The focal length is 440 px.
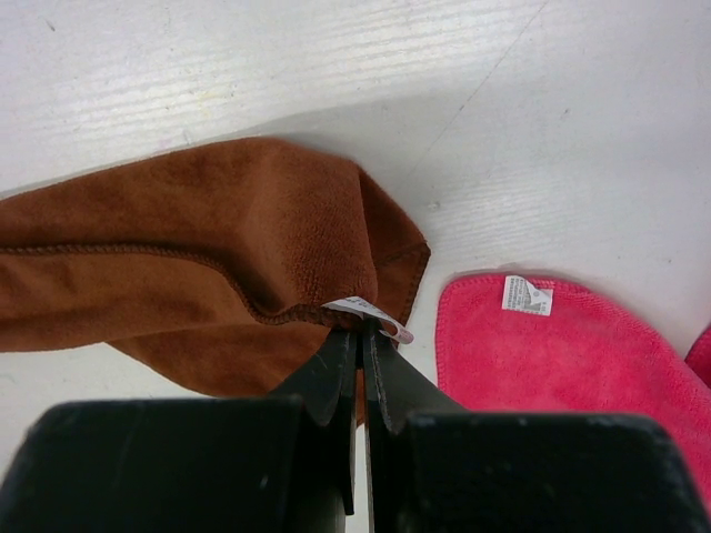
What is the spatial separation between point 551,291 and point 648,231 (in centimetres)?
5.7

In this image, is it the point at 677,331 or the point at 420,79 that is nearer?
the point at 420,79

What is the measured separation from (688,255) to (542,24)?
140 mm

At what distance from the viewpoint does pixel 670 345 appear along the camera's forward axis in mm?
231

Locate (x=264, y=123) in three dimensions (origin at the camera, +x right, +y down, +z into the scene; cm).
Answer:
(-5.0, -7.5, 21.9)

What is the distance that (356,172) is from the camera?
209 mm

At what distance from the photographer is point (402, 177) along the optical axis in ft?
0.734

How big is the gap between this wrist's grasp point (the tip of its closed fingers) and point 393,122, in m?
0.113

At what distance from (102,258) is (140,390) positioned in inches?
4.27

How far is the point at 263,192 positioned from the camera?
0.629ft

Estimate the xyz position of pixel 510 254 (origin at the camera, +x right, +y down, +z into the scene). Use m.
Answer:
(0.078, -0.010, 0.235)

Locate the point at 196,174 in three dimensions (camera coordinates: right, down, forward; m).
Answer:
(-0.084, -0.049, 0.217)

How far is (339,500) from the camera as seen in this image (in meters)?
0.067

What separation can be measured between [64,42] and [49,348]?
0.172 meters

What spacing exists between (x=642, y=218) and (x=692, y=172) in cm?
2.9

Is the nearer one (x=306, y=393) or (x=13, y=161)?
(x=306, y=393)

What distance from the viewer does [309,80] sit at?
0.210 metres

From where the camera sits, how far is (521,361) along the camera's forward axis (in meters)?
0.257

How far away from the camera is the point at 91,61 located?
21.5 centimetres

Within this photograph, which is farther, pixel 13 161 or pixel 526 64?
pixel 13 161

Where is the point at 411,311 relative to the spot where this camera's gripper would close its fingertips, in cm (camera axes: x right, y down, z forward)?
(2.9, 0.4, 10.3)

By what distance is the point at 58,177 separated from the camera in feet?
0.792

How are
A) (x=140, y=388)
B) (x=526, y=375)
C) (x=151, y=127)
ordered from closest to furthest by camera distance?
1. (x=151, y=127)
2. (x=526, y=375)
3. (x=140, y=388)

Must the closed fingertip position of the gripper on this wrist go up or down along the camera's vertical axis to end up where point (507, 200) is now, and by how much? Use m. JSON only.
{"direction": "up", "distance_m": 0.055}

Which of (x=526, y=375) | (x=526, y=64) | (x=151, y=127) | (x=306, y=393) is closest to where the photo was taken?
(x=306, y=393)

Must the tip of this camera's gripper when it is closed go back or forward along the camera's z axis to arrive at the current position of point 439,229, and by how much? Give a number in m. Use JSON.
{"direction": "forward", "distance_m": 0.083}

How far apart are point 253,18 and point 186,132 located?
0.066 metres
